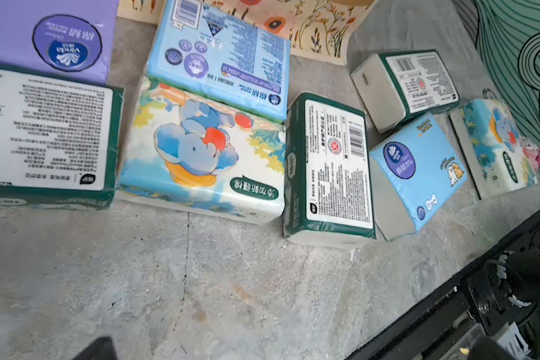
Prompt: Compute the depth of the green-white pack near (403, 86) in camera coordinates.
Options: 55.5in | 10.7in | 32.0in | 18.5in
Response: 18.5in

Prompt: What's the sideways correction so the jaws line up with the green-white pack near (403, 86)?
Options: right by 5.7in | left by 5.7in
Response: right by 5.7in

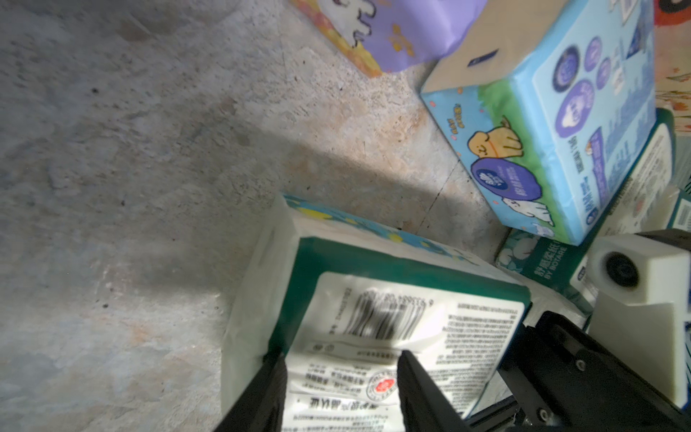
Prompt: Compute the depth of the green pack near (373, 299) in camera coordinates.
Options: 14.2in | 7.1in | 1.8in | 3.6in
Response: 3.6in

Prompt: What's the sideways correction so the jaws line up with the green pack near (373, 299)? Give it in inches.
Response: right by 0.5in

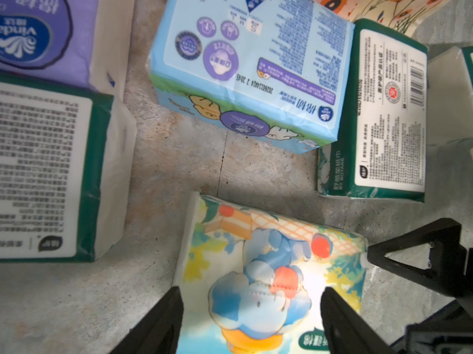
Prompt: Compute the depth of the elephant pack near (266, 276) in camera coordinates.
Options: 5.2in | 9.5in
Response: 5.2in

Prompt: What's the sideways correction so the jaws line up with the elephant pack near (266, 276)? Give it in inches.
Response: right by 0.4in

